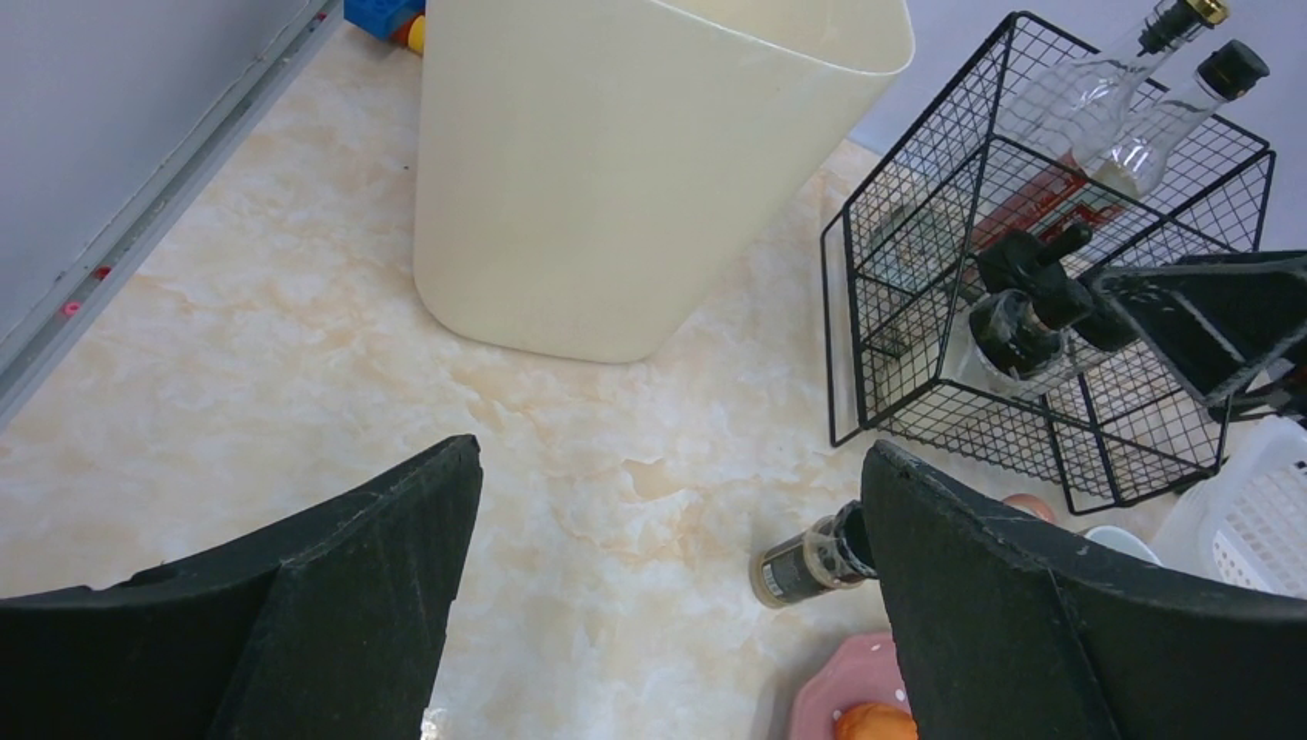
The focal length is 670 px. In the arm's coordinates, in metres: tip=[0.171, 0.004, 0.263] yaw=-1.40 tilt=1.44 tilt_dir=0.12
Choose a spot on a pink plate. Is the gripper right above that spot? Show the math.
Pink plate: pixel (859, 677)
Going straight down, the gripper lands at: (485, 647)
Gap right in the image ≈ 0.228 m
Gap up in the image ≈ -0.005 m
Image right, in the arm's axes = (cos(yaw), sin(yaw)) = (cos(-1.40), sin(-1.40)) = (0.170, -0.985)
Image up, in the arm's axes = (-sin(yaw), cos(yaw)) = (0.985, 0.170)
Move = gap right * image right + gap up * image up = 0.228 * (0.170, -0.985) + (-0.005) * (0.985, 0.170) = (0.034, -0.225) m
Target = tip + move = (0.171, 0.004) + (0.034, -0.225) = (0.205, -0.221) m
Distance to move = sqrt(0.034^2 + (-0.225)^2) = 0.228 m
Lined up (within 0.02 m)? 0.228 >= 0.02, so no
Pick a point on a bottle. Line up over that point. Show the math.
Bottle: pixel (1064, 116)
Going straight down, the gripper lands at: (485, 647)
Gap right in the image ≈ 0.296 m
Gap up in the image ≈ 0.308 m
Image right, in the arm's axes = (cos(yaw), sin(yaw)) = (cos(-1.40), sin(-1.40)) = (0.170, -0.985)
Image up, in the arm's axes = (-sin(yaw), cos(yaw)) = (0.985, 0.170)
Move = gap right * image right + gap up * image up = 0.296 * (0.170, -0.985) + 0.308 * (0.985, 0.170) = (0.354, -0.239) m
Target = tip + move = (0.171, 0.004) + (0.354, -0.239) = (0.525, -0.235) m
Distance to move = sqrt(0.354^2 + (-0.239)^2) = 0.427 m
Lined up before moving (within 0.02 m)? 0.427 >= 0.02, so no
